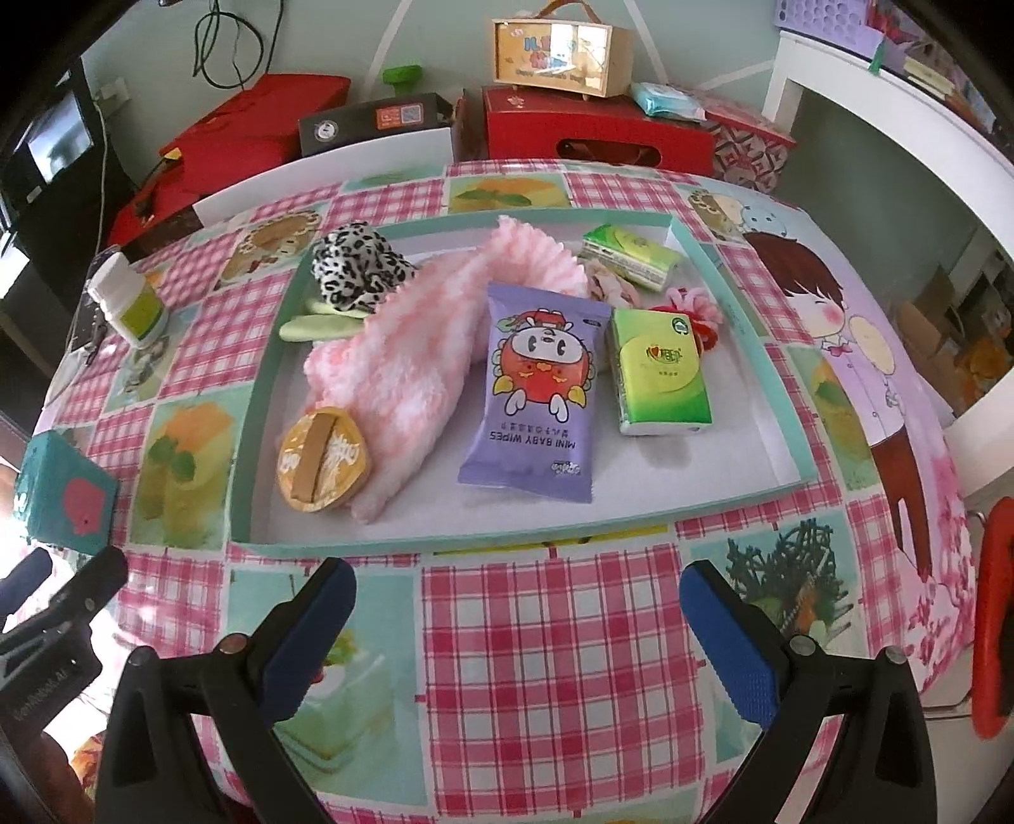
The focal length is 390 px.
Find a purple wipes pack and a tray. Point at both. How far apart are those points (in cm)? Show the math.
Purple wipes pack: pixel (533, 438), depth ≈ 17.7 cm
Tray: pixel (751, 456), depth ≈ 19.0 cm
Gap in the image plane ≈ 12.5 cm
Depth gap = 19.0 - 17.7 = 1.3 cm
Straight-line distance = √(gap in the image plane² + depth gap²) = √(12.5² + 1.3²) = 12.6 cm
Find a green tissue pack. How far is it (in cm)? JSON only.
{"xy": [656, 362], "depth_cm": 17.9}
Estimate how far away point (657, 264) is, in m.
0.219
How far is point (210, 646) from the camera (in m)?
0.146
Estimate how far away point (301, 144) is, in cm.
32.4
